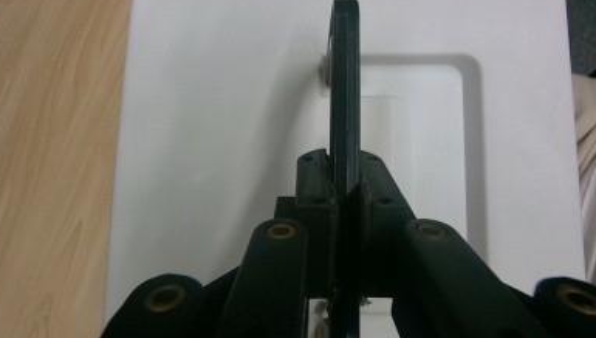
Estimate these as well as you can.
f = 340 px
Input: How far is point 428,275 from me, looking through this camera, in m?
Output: The camera is 0.060 m from point 428,275.
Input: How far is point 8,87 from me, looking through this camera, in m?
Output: The camera is 0.360 m from point 8,87.
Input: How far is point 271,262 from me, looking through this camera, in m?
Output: The camera is 0.064 m from point 271,262.
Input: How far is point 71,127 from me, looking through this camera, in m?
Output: The camera is 0.351 m from point 71,127.
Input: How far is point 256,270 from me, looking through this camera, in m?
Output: The camera is 0.062 m from point 256,270.
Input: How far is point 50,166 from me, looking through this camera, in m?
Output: The camera is 0.344 m from point 50,166.
